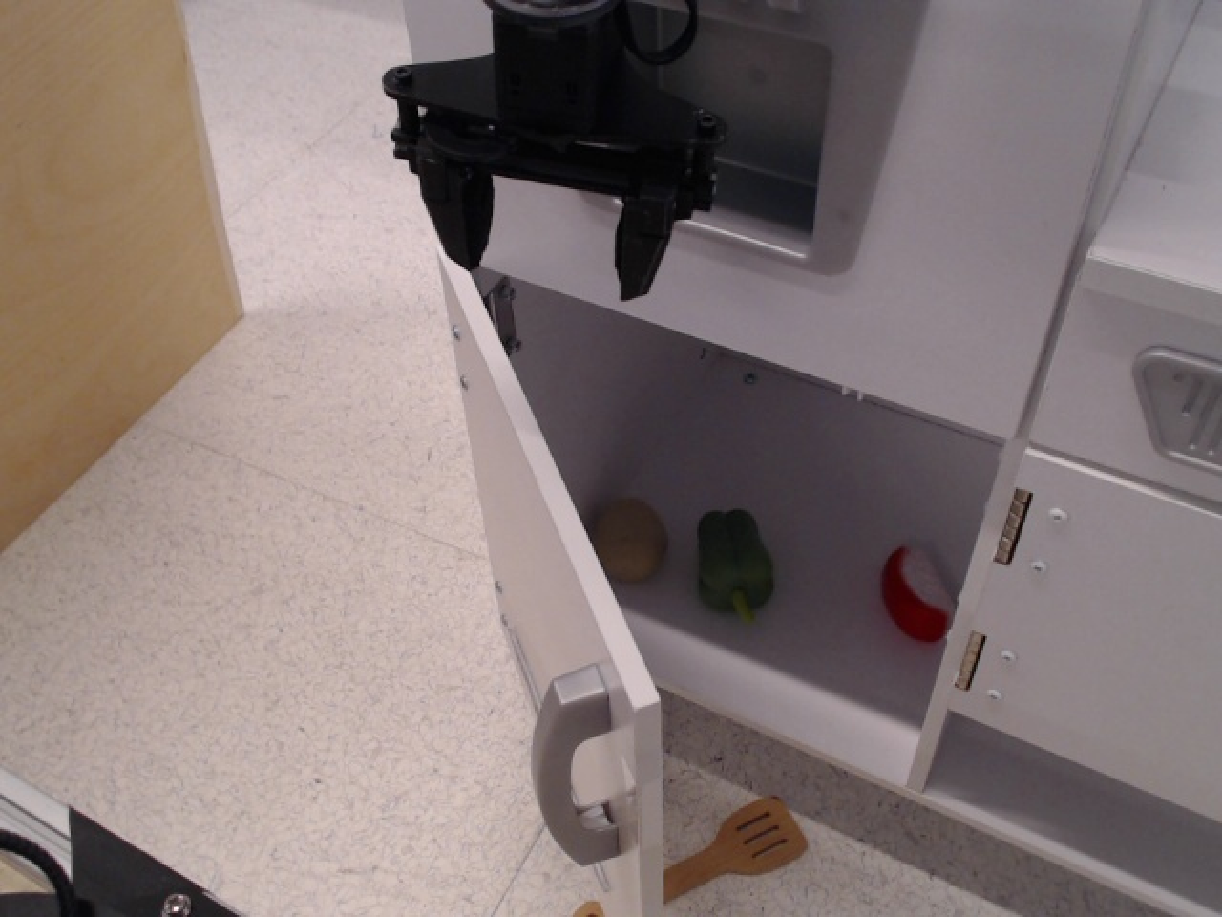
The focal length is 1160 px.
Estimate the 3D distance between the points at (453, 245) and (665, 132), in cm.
8.5
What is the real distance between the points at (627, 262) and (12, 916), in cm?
24.0
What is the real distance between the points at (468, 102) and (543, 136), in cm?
2.6
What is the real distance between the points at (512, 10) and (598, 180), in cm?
7.0
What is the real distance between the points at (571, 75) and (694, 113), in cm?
4.2
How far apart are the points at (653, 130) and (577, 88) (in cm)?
2.7
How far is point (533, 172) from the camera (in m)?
0.357
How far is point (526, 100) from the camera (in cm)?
32.7
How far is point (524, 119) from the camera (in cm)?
33.3
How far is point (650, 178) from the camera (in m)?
0.344
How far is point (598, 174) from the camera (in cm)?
35.2
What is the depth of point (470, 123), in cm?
36.0
